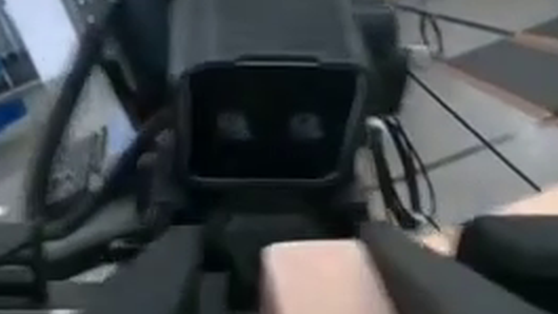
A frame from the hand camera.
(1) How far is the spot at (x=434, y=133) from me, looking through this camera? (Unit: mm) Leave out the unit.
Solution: 3526
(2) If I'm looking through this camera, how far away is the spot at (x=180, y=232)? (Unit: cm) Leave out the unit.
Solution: 10.0
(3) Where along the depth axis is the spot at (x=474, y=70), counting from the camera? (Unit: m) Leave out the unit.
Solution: 4.236
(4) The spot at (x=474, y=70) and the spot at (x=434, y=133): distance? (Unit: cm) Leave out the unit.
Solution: 91.0
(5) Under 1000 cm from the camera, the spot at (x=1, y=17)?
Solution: yes
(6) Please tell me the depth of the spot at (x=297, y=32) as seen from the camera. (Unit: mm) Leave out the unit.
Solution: 163
